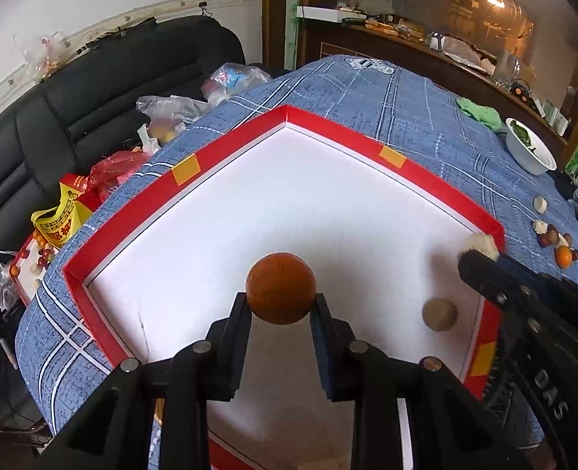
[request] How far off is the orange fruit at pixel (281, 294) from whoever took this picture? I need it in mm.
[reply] 101mm
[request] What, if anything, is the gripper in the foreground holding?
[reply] It is holding a small, round, orange-red object between its two black fingertips.
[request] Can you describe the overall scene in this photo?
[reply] A black robotic gripper reaches over a white tray with a red and orange rim, set on a table covered with a blue checked cloth. Small round items and a white bowl sit on the right side of the table. A black padded seat with plastic bags on it is on the left, and a cluttered wooden surface is in the background.
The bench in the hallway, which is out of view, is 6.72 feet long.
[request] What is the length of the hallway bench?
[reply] The hallway bench is 6.72 feet long.
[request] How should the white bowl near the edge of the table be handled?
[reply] Grip it gently by the rim and keep it level so that nothing inside spills out.
